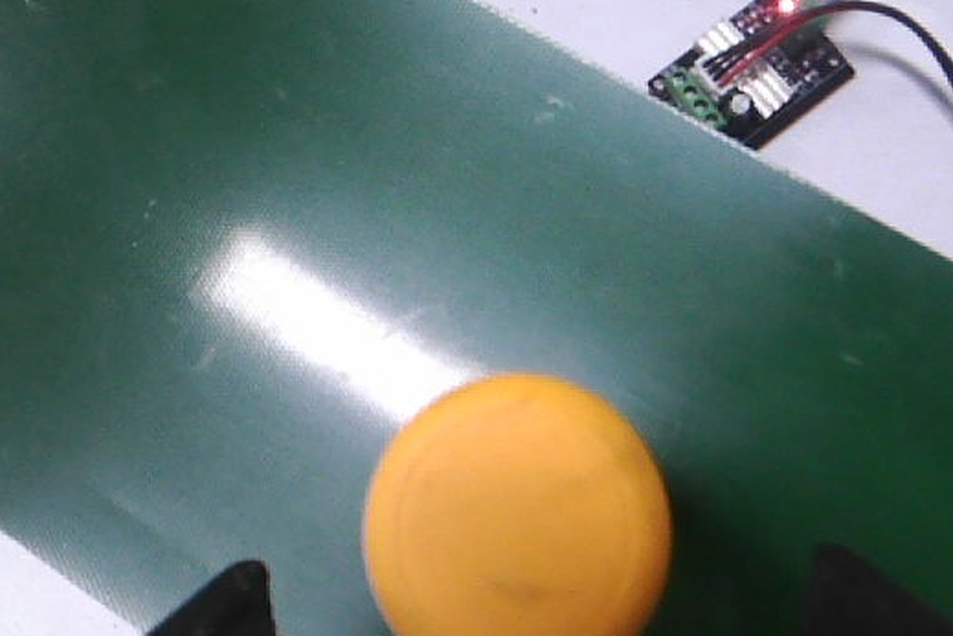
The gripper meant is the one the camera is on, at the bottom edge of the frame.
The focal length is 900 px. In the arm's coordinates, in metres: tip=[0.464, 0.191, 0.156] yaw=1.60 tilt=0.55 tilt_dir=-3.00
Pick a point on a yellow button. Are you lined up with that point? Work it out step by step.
Yellow button: at (516, 517)
Spot straight below the gripper: (557, 626)
Offset right in the image ~ -0.005 m
Offset up in the image ~ 0.014 m
Image right, in the arm's axes = (cos(yaw), sin(yaw)) = (cos(1.60), sin(1.60)) = (-0.029, 1.000)
Image up, in the arm's axes = (-sin(yaw), cos(yaw)) = (-1.000, -0.029)
Move = offset right * image right + offset up * image up = -0.005 * (-0.029, 1.000) + 0.014 * (-1.000, -0.029) = (-0.014, -0.005) m
Target = tip + move = (0.464, 0.191) + (-0.014, -0.005) = (0.450, 0.186) m
Length of the move = sqrt((-0.014)**2 + (-0.005)**2) = 0.015 m
Lined up (within 0.02 m)? 0.015 < 0.02, so yes
